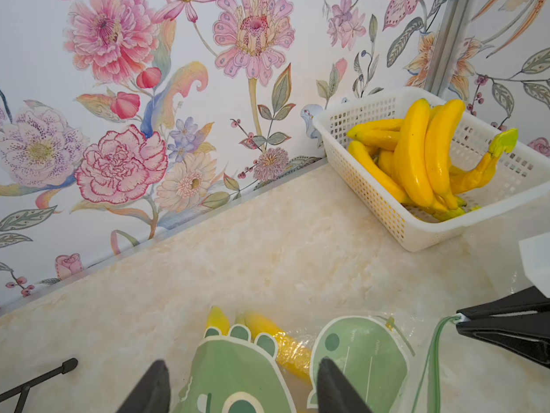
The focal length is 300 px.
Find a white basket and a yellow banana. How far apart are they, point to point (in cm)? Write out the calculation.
White basket: at (528, 175), depth ≈ 46.9 cm
Yellow banana: at (408, 164), depth ≈ 46.7 cm
Offset in the image plane ≈ 19.3 cm
Depth offset = 46.9 - 46.7 = 0.2 cm
Total distance = √(offset in the image plane² + depth offset²) = √(19.3² + 0.2²) = 19.3 cm
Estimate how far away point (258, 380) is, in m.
0.294
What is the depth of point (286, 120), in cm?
60.7
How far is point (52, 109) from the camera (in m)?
0.415
